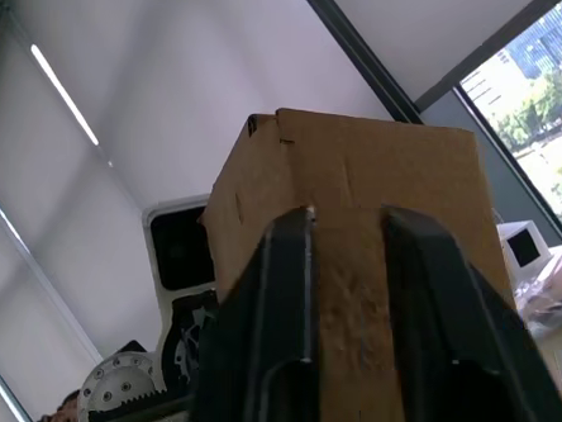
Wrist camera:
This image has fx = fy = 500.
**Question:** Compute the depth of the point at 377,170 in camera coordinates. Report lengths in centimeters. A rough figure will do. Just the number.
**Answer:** 12

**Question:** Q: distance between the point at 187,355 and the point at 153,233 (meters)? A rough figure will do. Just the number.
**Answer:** 0.06

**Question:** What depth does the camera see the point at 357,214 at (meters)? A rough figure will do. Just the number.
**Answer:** 0.11

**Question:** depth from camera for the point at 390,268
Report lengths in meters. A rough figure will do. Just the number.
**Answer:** 0.09

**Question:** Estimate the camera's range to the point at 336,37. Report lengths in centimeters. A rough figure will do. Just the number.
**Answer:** 110

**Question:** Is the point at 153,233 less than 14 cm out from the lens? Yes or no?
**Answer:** No.

